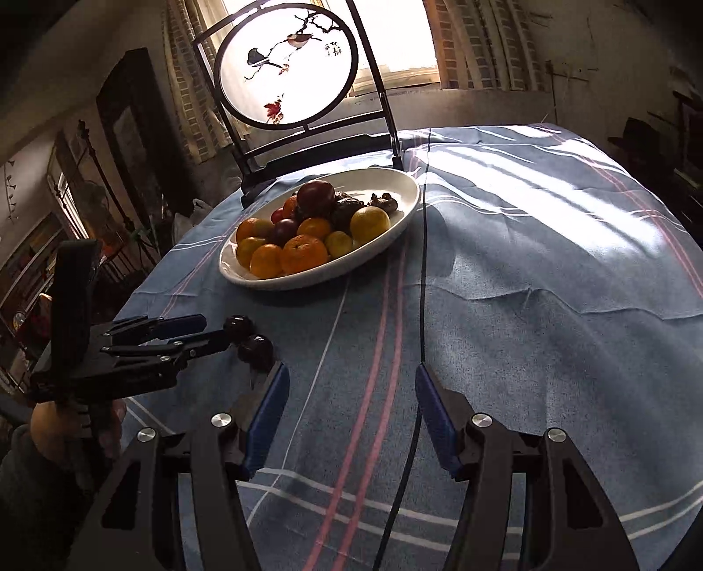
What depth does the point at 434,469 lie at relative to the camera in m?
0.12

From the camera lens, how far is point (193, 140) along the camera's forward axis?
96.6 cm

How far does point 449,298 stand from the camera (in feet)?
0.62

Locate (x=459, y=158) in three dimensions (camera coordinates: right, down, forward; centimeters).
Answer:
(19.2, -25.4, 41.5)

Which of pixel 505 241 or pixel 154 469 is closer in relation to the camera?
pixel 154 469

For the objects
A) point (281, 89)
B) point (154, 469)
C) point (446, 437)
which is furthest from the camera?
point (281, 89)

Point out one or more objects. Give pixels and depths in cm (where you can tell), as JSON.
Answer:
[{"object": "dark-framed round screen", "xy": [286, 66]}, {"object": "blue tablecloth", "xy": [548, 263], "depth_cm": 18.9}, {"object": "bright window", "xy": [395, 39]}]

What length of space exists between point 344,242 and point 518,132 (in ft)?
1.94

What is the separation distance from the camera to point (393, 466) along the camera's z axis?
12.3 centimetres

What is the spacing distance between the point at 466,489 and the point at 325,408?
0.321 feet

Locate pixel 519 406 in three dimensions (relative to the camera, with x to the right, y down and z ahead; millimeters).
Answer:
(91, 59, 120)

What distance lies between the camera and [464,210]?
268mm

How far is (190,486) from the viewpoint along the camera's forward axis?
13.3cm

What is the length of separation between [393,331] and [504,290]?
89mm

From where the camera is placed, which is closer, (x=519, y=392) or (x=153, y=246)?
(x=519, y=392)

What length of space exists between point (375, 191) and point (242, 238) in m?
0.19

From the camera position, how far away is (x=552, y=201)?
0.25 metres

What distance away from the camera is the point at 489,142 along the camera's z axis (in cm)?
45.6
